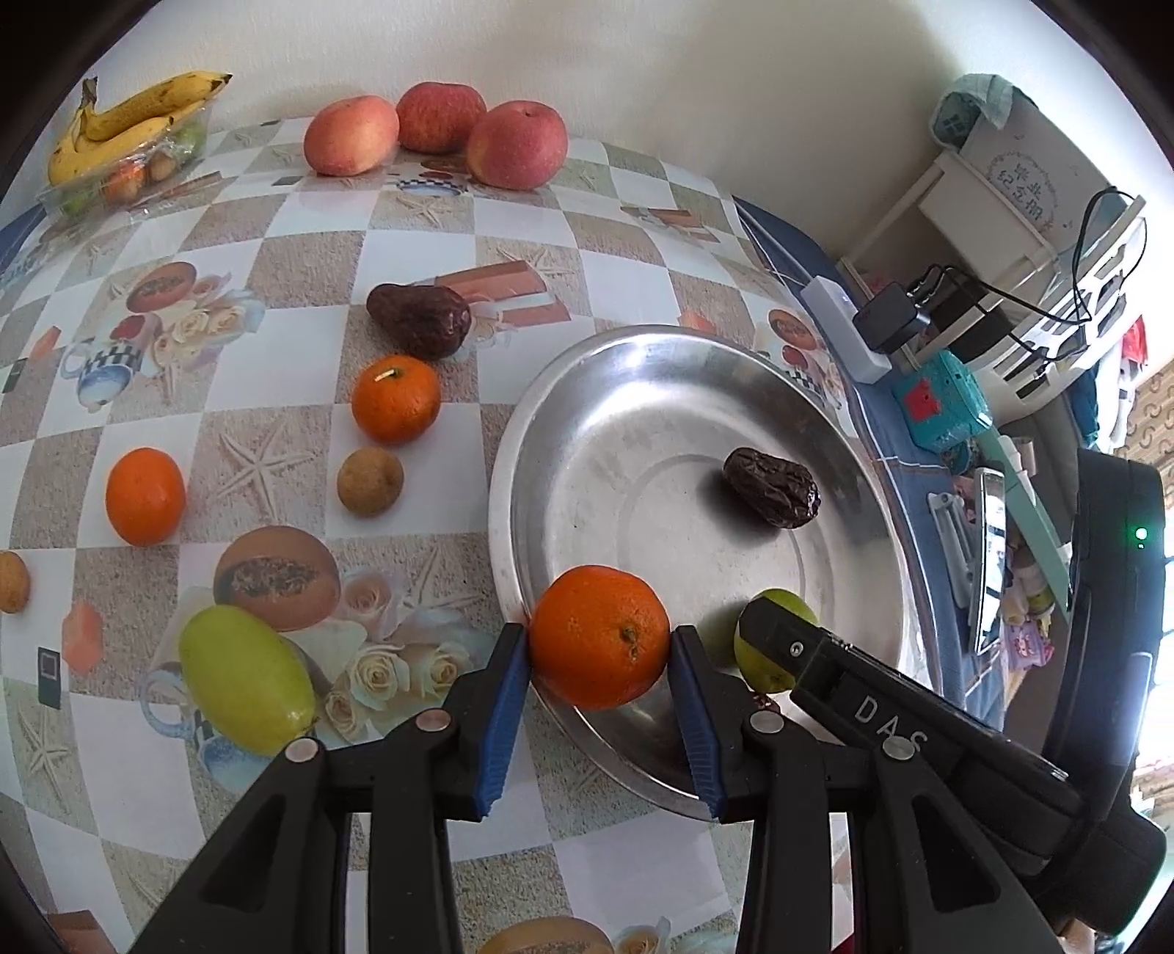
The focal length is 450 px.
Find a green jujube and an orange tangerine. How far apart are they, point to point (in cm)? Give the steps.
Green jujube: at (246, 679), depth: about 9.2 cm
Orange tangerine: at (599, 635), depth: about 10.5 cm
Gap across the image: about 9.9 cm
Depth gap = 10.5 - 9.2 = 1.3 cm
Total distance = sqrt(gap across the image^2 + depth gap^2) = sqrt(9.9^2 + 1.3^2) = 10.0 cm
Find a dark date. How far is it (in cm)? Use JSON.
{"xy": [419, 320], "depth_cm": 16.6}
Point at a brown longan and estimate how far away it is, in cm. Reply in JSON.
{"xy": [370, 481], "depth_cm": 14.1}
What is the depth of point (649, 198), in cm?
34.3
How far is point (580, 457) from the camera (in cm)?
19.8
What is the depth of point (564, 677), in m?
0.11
